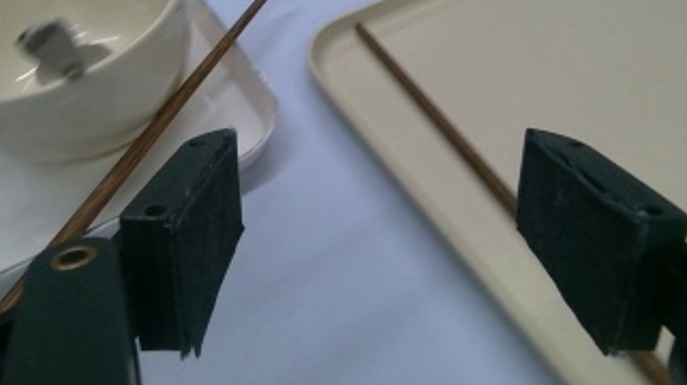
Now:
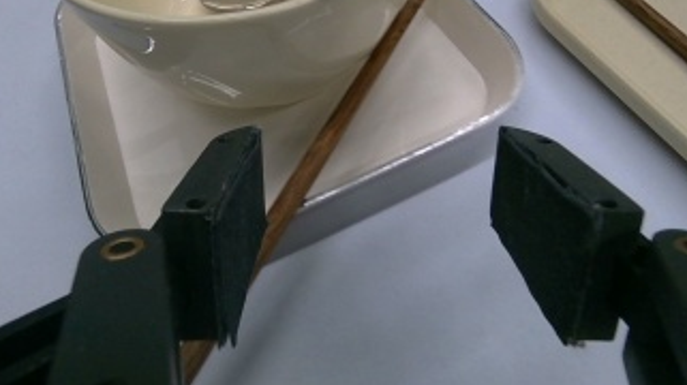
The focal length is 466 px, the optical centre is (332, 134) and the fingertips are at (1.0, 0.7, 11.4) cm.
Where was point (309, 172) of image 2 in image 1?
[91, 207]
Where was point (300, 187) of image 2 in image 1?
[82, 220]
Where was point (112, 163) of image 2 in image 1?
out of view
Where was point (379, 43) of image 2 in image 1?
[166, 104]
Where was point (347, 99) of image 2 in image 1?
[132, 149]
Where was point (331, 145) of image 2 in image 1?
[112, 185]
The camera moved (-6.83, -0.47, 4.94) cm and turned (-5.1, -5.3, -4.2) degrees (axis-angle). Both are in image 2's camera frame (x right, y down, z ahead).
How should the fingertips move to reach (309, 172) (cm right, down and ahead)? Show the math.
In image 1: (91, 207)
Lens distortion: small
With the camera's turn undone = (91, 207) rotated by (5.1, 5.3, 4.2) degrees = (142, 147)
Disparity in x = 142 - 309 = -167 px
Pixels from centre = 142 - 332 = -190 px
Depth = (focal length * move right - pixels from centre * move ahead) / disparity = (466 * (-6.83) - (-190) * 4.94) / (-167) = (-3182.78 - (-938.6)) / (-167) = -2244.18 / (-167) = 13.4 cm
Right of the camera = (x - centre x) * depth / focal length = (309 - 332) * 13.4 / 466 = -0.7 cm
Down from the camera = (y - centre y) * depth / focal length = (172 - 134) * 13.4 / 466 = 1.1 cm
Offset = (right, down, depth) - fingertips = (-0.7, 1.1, 13.4) - (1.0, 0.7, 11.4) = (-1.7, 0.4, 2.0) cm
Between the fingers? no
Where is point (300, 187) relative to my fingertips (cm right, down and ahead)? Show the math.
In image 1: (82, 220)
Lens distortion: small
With the camera's turn undone = (82, 220) rotated by (5.1, 5.3, 4.2) degrees = (133, 159)
Disparity in x = 133 - 300 = -167 px
Pixels from centre = 133 - 332 = -199 px
Depth = (focal length * move right - pixels from centre * move ahead) / disparity = (466 * (-6.83) - (-199) * 4.94) / (-167) = (-3182.78 - (-983.06)) / (-167) = -2199.72 / (-167) = 13.2 cm
Right of the camera = (x - centre x) * depth / focal length = (300 - 332) * 13.2 / 466 = -0.9 cm
Down from the camera = (y - centre y) * depth / focal length = (187 - 134) * 13.2 / 466 = 1.5 cm
Offset = (right, down, depth) - fingertips = (-0.9, 1.5, 13.2) - (1.0, 0.7, 11.4) = (-1.9, 0.8, 1.8) cm
Between the fingers? no
